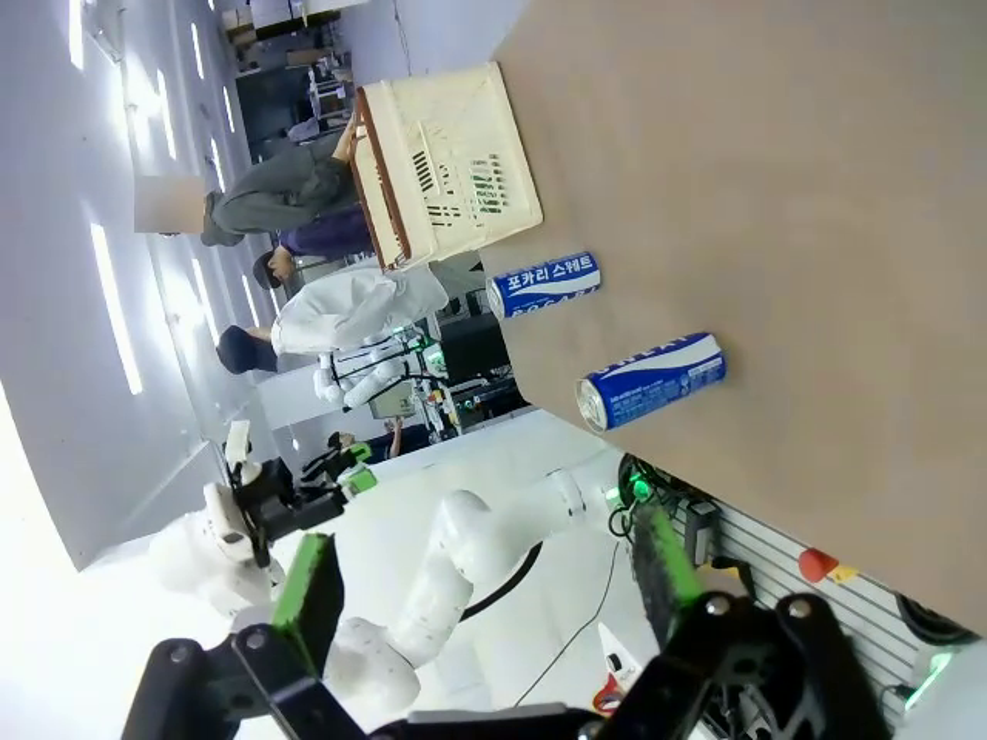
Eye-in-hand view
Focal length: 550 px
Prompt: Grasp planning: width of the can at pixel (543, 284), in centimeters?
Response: 4.8 cm.

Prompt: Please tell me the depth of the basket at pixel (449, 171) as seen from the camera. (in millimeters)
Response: 716 mm.

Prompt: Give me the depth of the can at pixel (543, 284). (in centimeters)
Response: 64.2 cm.

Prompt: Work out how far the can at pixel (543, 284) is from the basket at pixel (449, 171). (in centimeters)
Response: 22.1 cm.

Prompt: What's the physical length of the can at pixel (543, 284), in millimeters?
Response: 139 mm.

